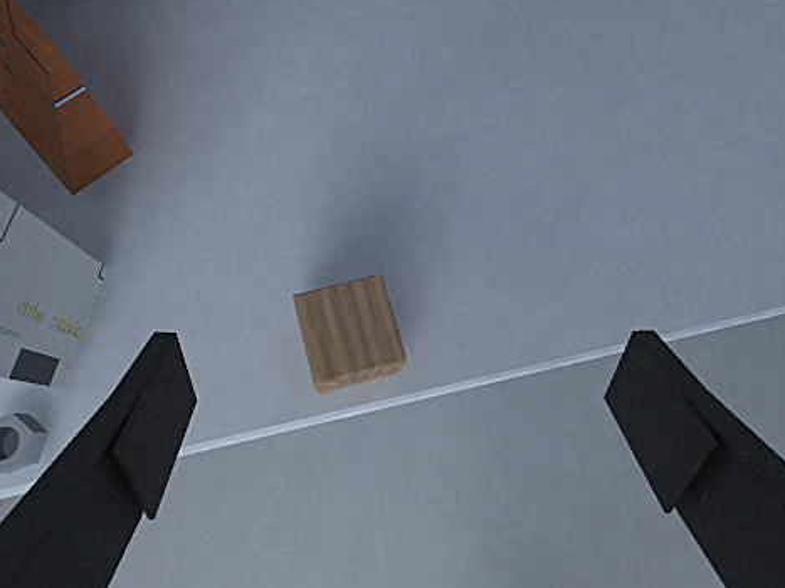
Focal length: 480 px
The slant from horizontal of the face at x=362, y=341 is 0 degrees.
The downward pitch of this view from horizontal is 72 degrees.
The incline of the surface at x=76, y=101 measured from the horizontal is 90 degrees.
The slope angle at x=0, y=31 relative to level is 65 degrees.
